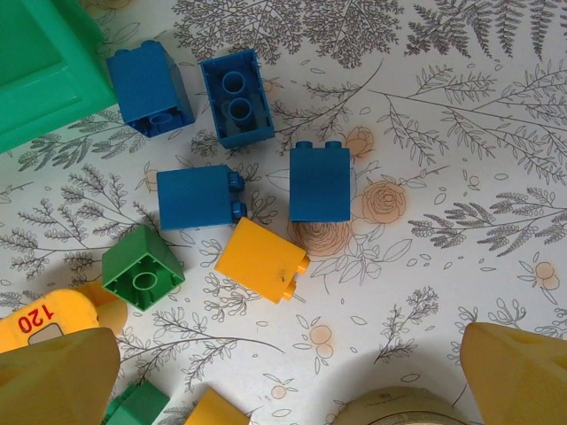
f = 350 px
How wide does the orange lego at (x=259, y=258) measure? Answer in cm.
3.8 cm
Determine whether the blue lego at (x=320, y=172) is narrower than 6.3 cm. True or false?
true
